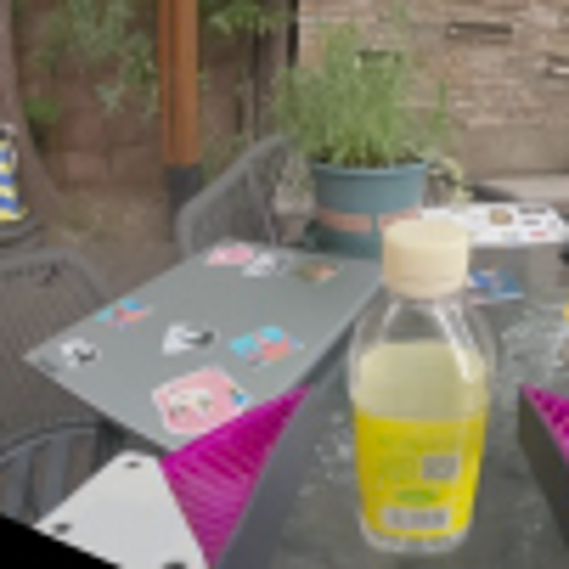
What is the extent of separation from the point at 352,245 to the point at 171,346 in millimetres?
258

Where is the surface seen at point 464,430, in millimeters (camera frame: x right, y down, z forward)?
(65, 58, 175)

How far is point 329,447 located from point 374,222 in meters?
0.300

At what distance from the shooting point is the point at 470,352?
0.167 meters

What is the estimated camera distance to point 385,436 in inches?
7.22

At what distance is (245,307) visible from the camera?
44.2 centimetres

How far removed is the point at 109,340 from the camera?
1.308 feet

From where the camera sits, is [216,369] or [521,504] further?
[216,369]

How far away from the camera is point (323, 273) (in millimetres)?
498

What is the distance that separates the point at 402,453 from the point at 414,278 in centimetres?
7.3

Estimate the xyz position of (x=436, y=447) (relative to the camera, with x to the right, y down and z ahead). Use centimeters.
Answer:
(5.5, 6.5, 17.8)

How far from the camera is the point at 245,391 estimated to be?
13.07 inches

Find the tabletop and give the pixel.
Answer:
(532,335)

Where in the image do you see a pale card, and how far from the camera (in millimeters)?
(199, 402), 324 millimeters

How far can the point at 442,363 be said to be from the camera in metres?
0.167

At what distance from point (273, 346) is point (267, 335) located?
0.71 inches

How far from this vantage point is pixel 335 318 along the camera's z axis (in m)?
0.414

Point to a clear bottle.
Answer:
(425,391)
